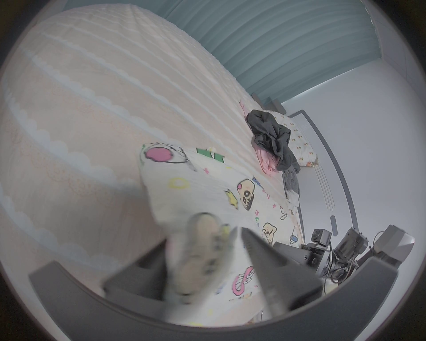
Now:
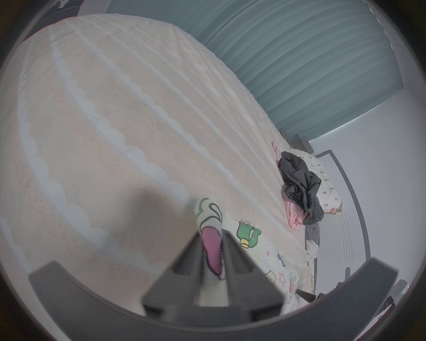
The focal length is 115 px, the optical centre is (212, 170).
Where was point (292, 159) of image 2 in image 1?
[261, 115]
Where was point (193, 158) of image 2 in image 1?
[151, 102]
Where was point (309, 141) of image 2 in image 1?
[282, 103]
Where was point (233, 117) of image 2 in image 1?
[193, 76]
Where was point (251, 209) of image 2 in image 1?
[216, 146]
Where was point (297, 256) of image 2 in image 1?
[278, 202]
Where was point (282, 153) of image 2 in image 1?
[251, 111]
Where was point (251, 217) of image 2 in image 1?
[216, 152]
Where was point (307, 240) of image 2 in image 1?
[286, 190]
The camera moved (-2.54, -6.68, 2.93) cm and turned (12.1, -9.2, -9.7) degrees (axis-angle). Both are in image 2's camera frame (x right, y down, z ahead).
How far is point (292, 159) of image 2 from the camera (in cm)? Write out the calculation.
Match in image 1: (261, 115)
Lens distortion: too large to triangulate
Estimated depth ≈ 52.4 cm
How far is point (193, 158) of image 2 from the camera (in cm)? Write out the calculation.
Match in image 1: (151, 102)
Lens distortion: too large to triangulate
Estimated depth ≈ 15.4 cm
